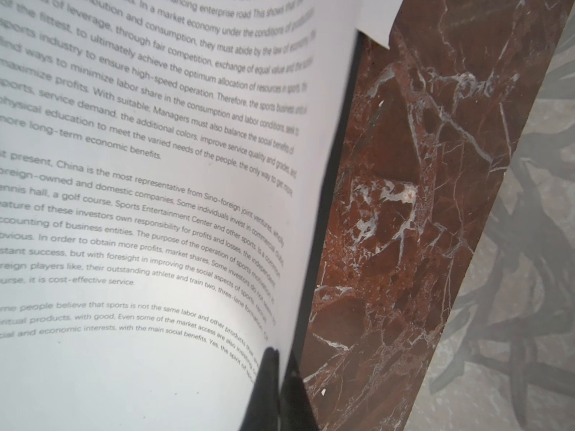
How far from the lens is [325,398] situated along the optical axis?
0.807ft

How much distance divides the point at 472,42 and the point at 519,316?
1.022 ft

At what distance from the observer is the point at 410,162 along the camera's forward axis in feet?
0.74

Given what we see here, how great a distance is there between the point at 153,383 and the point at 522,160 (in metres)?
0.48

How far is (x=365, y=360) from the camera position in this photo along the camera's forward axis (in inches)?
10.53

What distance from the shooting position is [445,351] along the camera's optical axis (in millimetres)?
379

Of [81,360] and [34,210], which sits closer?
[34,210]

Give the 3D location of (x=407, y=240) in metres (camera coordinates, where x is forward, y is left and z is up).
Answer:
(0.253, -0.120, -0.024)

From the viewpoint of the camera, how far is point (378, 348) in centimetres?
27.3

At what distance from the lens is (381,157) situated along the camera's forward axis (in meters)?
0.21

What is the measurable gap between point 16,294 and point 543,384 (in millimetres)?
488

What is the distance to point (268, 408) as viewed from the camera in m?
0.06

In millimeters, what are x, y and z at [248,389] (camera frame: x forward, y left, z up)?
(177, 29, -119)

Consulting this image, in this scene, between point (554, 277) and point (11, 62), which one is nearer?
point (11, 62)

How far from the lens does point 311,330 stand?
0.698 feet

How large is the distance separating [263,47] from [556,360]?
1.426 ft

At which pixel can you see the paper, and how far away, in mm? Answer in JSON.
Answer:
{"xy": [125, 188], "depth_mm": 116}

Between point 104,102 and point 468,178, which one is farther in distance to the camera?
point 468,178
